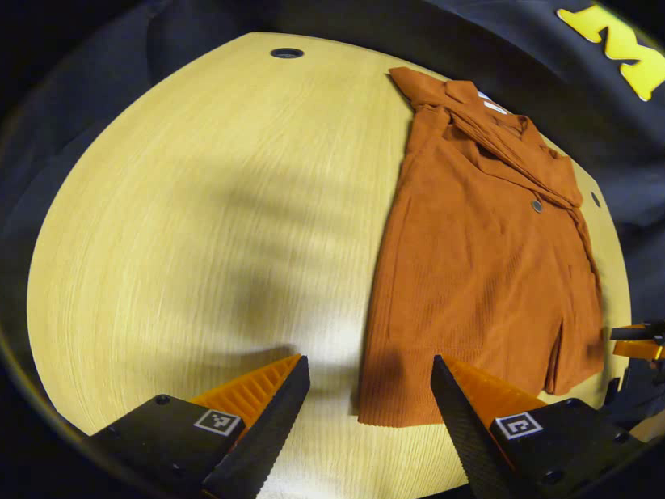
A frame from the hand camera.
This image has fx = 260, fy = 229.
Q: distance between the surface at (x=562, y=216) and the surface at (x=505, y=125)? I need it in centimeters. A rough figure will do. Close to 22cm.
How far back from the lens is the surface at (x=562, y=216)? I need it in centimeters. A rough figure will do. 29cm, roughly.
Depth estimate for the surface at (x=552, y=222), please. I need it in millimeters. Looks like 266mm.
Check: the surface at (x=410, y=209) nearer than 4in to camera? no
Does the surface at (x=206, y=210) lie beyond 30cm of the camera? no
